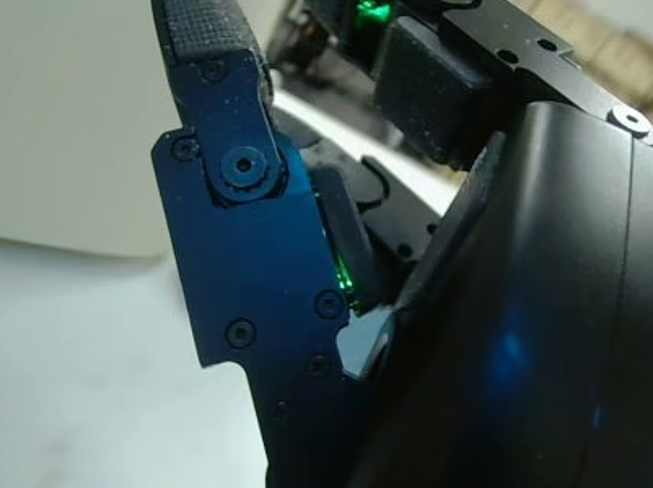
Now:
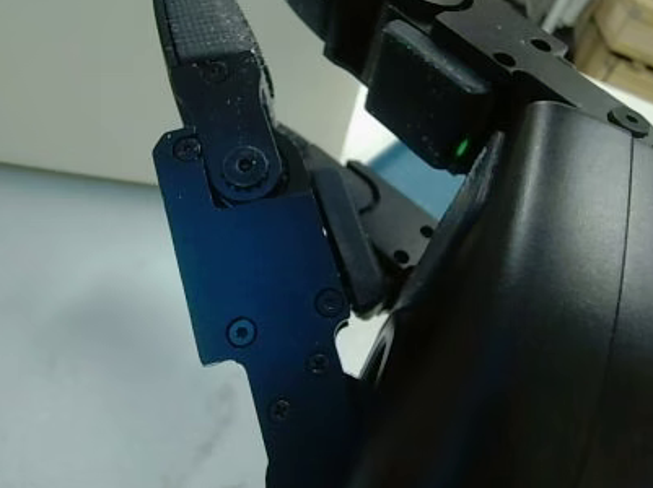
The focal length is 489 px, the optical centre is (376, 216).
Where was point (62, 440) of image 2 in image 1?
out of view
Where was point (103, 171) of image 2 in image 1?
out of view
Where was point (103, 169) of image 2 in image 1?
out of view
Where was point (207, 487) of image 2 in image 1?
out of view
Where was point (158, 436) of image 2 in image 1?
out of view
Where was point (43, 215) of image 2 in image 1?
out of view
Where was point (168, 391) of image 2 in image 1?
out of view
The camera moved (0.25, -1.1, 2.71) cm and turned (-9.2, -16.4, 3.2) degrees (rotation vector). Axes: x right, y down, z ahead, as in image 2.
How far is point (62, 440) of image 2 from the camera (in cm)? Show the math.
In image 1: out of view, so can't triangulate
Depth ≈ 16.2 cm
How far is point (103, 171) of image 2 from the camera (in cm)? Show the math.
In image 1: out of view, so can't triangulate
Depth ≈ 22.9 cm
